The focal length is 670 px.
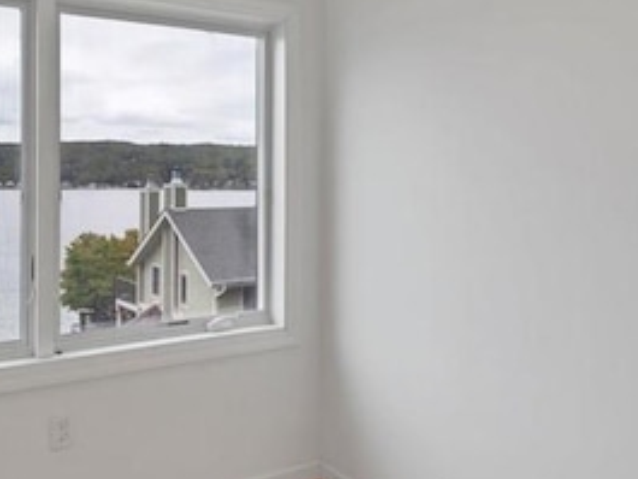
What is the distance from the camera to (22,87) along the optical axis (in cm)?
215

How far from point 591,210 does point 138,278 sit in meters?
1.53

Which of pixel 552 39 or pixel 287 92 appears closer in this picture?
pixel 552 39

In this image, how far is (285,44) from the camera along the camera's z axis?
2.66 meters

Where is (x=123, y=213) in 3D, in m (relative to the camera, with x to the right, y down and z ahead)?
(-0.73, -0.10, 2.42)

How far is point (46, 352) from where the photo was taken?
7.24 feet

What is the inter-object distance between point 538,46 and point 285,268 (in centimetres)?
128

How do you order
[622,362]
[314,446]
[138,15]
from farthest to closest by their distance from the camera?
[314,446] > [138,15] > [622,362]

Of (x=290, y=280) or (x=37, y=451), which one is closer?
(x=37, y=451)

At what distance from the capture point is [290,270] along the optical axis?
2.75m

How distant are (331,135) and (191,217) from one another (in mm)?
654

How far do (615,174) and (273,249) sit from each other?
4.49 feet

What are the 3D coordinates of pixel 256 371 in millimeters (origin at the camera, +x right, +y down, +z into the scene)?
(-260, 509, 2691)

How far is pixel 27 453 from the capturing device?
215 cm

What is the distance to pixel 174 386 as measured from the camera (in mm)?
2470

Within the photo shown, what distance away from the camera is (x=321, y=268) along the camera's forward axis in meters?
2.84

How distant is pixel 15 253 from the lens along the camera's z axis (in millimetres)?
2177

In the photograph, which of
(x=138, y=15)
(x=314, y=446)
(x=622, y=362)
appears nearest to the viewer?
(x=622, y=362)

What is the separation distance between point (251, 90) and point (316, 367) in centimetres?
118

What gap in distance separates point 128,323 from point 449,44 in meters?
1.49

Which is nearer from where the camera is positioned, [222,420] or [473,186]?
[473,186]

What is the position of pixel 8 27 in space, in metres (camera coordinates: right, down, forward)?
(-1.05, -0.72, 2.11)

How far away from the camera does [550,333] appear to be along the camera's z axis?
2.01 meters
